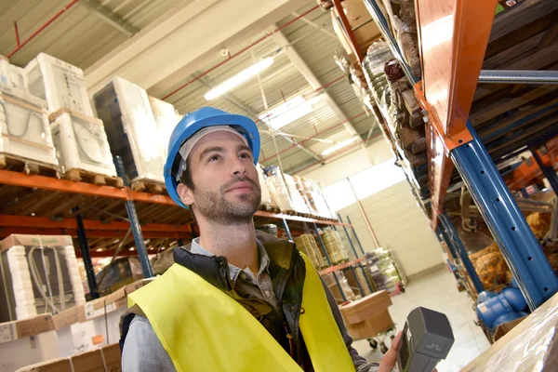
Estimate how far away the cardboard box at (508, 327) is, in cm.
362.1
